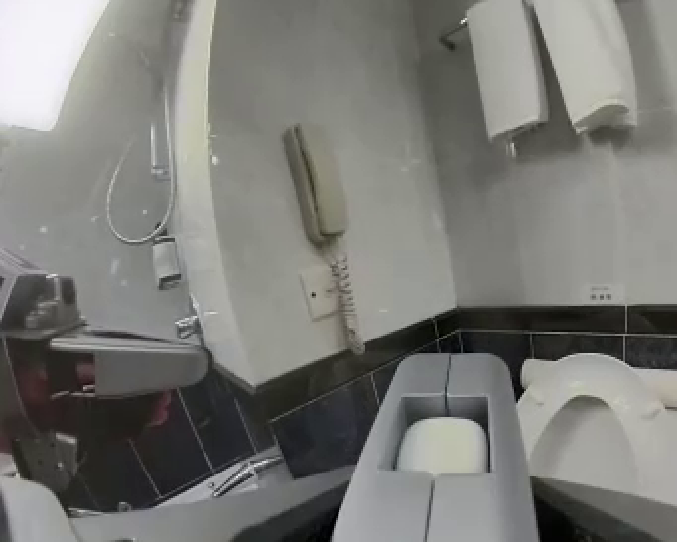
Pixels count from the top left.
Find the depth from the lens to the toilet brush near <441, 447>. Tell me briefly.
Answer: Roughly 2.7in from the viewpoint.
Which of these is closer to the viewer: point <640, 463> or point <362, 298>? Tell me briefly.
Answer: Going with point <640, 463>.
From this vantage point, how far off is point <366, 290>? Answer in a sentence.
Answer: The camera is 25.1in from point <366, 290>.
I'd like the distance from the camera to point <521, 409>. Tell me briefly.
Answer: Depth: 16.8in.
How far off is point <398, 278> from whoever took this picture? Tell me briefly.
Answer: Approximately 27.2in.
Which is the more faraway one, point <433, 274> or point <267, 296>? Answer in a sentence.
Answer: Point <433, 274> is farther.
